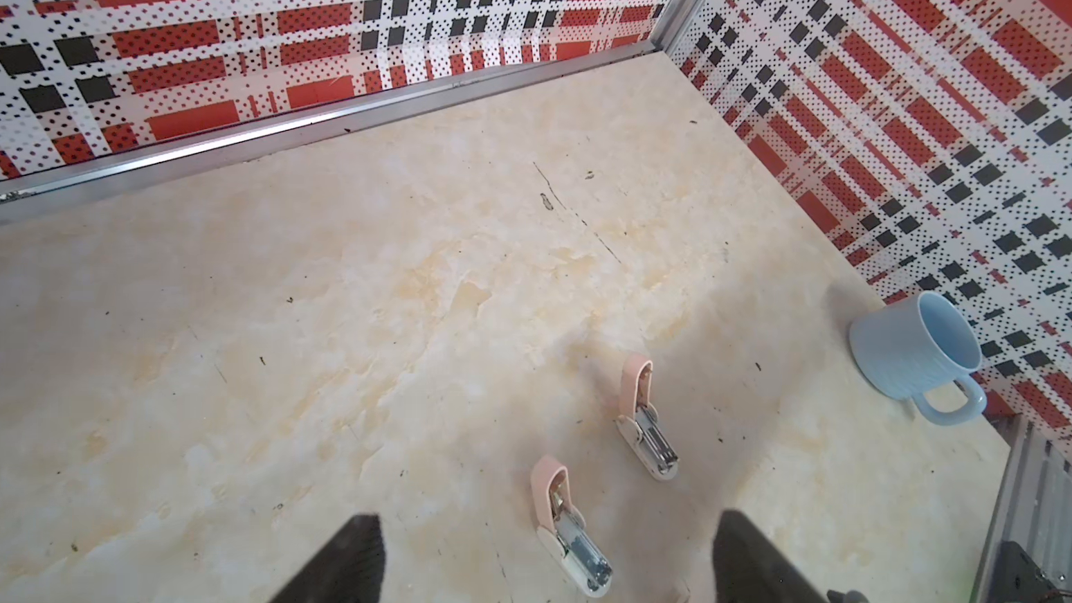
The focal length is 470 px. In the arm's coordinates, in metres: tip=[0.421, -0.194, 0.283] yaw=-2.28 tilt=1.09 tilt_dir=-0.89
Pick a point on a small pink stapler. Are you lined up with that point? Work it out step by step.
Small pink stapler: at (562, 529)
Spot straight below the gripper: (407, 596)
Offset right in the image ≈ 0.102 m
Offset up in the image ≈ 0.038 m
Image right, in the arm's axes = (cos(yaw), sin(yaw)) = (cos(-2.28), sin(-2.28)) = (-0.651, -0.759)
Image up, in the arm's axes = (-sin(yaw), cos(yaw)) = (0.759, -0.651)
Move = offset right × image right + offset up × image up = 0.102 × (-0.651, -0.759) + 0.038 × (0.759, -0.651) = (-0.038, -0.102) m
New position = tip + move = (0.421, -0.194) + (-0.038, -0.102) = (0.383, -0.296) m
Distance to move = √((-0.038)² + (-0.102)²) = 0.109 m
Lined up (within 0.02 m)? 0.109 ≥ 0.02, so no
